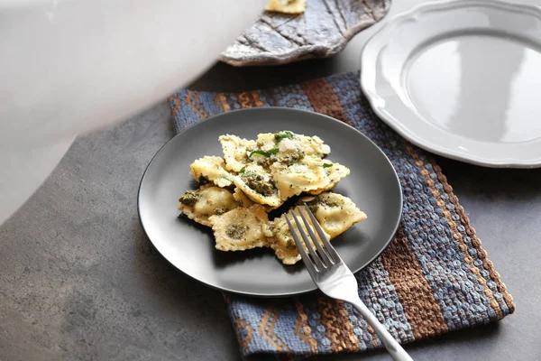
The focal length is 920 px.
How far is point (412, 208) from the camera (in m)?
0.806
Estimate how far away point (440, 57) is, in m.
0.965
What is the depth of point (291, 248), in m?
0.734
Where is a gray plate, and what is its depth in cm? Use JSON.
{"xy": [262, 263], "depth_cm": 73.4}
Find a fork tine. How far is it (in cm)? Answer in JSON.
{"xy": [302, 250], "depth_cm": 71.3}
